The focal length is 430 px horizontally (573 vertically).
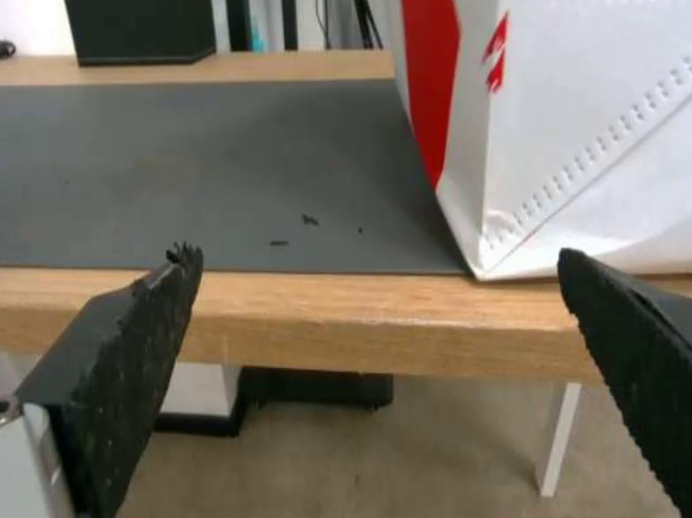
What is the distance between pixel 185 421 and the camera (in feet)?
3.90

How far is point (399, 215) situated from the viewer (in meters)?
0.26

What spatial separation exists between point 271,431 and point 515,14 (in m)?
1.13

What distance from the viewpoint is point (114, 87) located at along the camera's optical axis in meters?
0.57

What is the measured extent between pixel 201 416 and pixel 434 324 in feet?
3.75

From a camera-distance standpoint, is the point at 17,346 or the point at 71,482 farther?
the point at 17,346

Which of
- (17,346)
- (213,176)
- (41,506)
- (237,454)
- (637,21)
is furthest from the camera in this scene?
(237,454)

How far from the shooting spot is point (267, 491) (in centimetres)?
104.4

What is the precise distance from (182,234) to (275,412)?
102.3 centimetres

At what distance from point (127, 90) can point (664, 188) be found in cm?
58.8

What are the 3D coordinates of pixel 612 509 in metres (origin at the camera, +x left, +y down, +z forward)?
(-0.633, 0.448, 1.001)

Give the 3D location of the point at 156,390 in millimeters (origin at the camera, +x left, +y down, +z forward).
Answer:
(43, 23, 98)

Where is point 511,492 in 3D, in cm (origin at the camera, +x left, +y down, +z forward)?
(-40.1, 42.6, 102.7)

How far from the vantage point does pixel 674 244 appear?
186 mm

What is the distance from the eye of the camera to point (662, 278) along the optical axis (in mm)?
199

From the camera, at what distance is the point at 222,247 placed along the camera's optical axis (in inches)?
9.67

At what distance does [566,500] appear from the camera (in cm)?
101.1

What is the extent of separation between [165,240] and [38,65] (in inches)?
27.90

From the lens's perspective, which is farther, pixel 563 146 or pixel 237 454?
pixel 237 454

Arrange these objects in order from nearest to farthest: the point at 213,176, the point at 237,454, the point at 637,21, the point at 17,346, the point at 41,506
the point at 41,506 < the point at 637,21 < the point at 17,346 < the point at 213,176 < the point at 237,454

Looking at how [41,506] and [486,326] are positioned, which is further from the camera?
[486,326]

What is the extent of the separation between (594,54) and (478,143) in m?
0.05

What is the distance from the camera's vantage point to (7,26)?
0.83 metres
